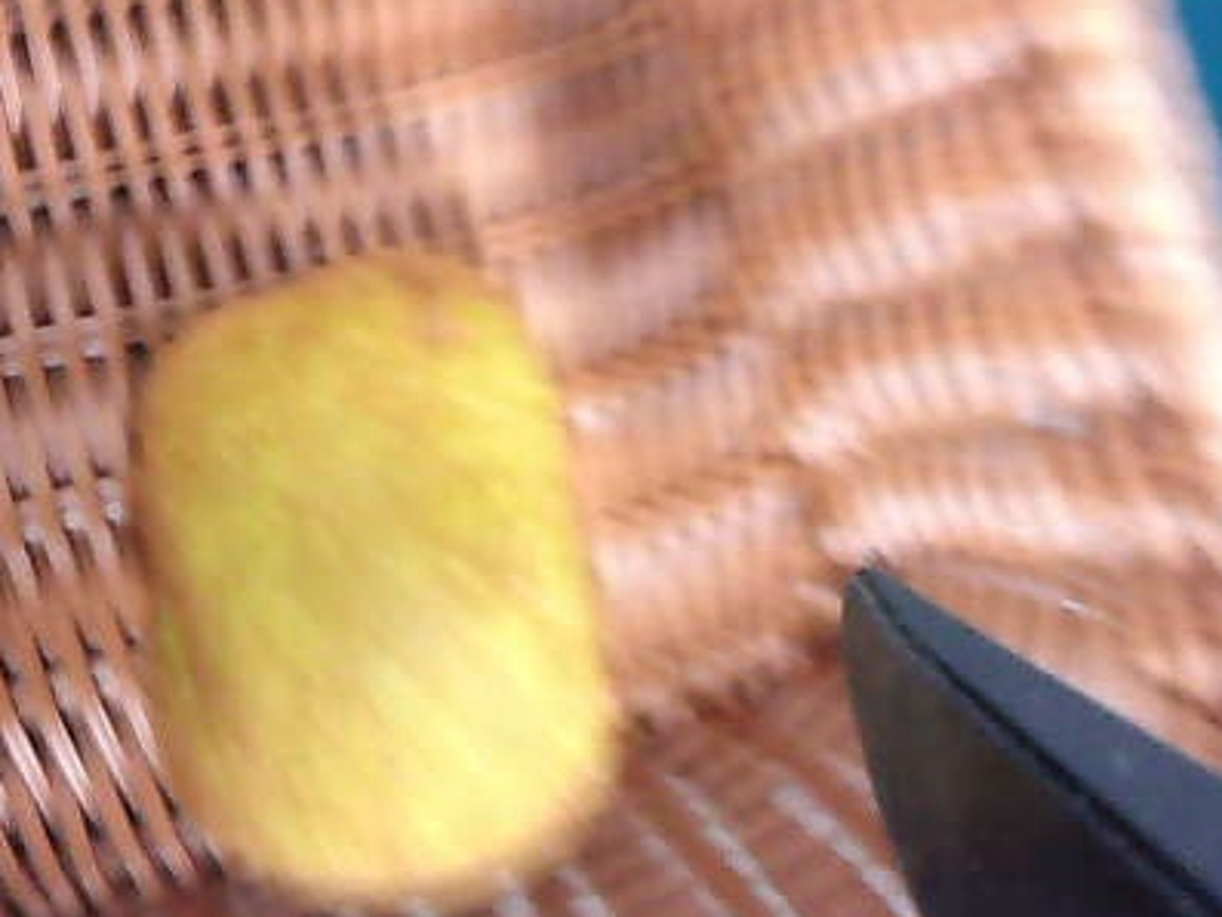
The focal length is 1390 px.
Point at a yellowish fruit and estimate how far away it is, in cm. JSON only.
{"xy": [370, 573], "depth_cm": 14.1}
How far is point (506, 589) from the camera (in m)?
0.14
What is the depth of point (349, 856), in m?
0.14
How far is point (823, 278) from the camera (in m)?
0.19
